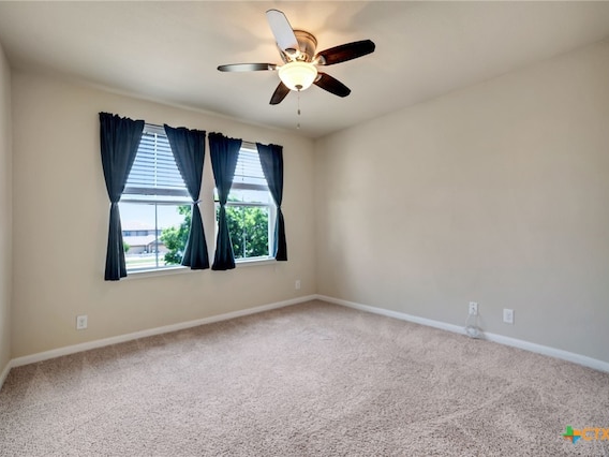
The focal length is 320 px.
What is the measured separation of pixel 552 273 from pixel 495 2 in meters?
2.11

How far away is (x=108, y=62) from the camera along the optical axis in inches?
104

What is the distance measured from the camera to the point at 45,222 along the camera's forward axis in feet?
9.35

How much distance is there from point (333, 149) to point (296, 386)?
129 inches

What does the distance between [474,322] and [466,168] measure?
5.01ft

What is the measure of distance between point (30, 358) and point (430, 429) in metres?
3.17

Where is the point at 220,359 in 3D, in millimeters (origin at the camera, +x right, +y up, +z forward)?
(-715, -1121, 2750)

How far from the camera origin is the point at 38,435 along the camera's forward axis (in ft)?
5.92

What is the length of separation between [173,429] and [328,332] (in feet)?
6.16

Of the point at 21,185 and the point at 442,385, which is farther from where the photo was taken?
the point at 21,185

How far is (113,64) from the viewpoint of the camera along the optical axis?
2.67 m

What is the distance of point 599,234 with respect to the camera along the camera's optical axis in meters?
2.41

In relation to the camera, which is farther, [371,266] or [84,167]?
[371,266]

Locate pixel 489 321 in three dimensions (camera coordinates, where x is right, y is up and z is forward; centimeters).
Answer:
(178, -89, 304)

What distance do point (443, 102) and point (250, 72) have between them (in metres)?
1.99

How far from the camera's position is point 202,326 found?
12.0 feet

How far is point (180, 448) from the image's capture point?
1661mm

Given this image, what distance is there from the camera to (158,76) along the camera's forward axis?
2.89 meters

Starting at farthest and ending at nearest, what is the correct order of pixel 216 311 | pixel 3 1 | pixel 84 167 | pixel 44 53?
1. pixel 216 311
2. pixel 84 167
3. pixel 44 53
4. pixel 3 1

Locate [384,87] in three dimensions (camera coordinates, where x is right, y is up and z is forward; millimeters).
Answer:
(788, 1385, 3137)

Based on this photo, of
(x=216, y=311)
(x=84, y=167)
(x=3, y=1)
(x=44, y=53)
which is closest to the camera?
(x=3, y=1)

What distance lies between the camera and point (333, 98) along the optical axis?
3383 millimetres

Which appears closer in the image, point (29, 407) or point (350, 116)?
point (29, 407)
